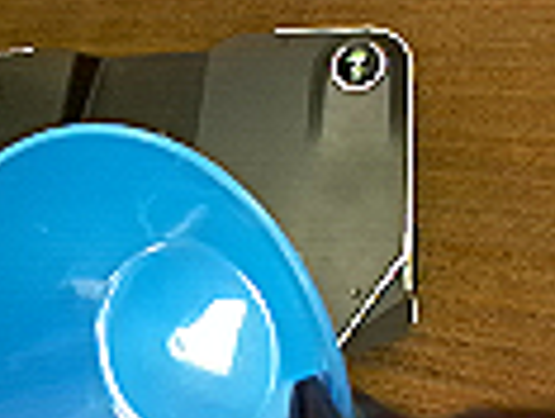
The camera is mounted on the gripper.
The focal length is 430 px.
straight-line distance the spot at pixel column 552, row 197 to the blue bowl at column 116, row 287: 60.9 centimeters
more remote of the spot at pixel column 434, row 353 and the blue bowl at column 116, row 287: The spot at pixel column 434, row 353
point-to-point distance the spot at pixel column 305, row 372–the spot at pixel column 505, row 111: 55.6 centimeters
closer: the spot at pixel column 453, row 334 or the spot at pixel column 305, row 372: The spot at pixel column 305, row 372
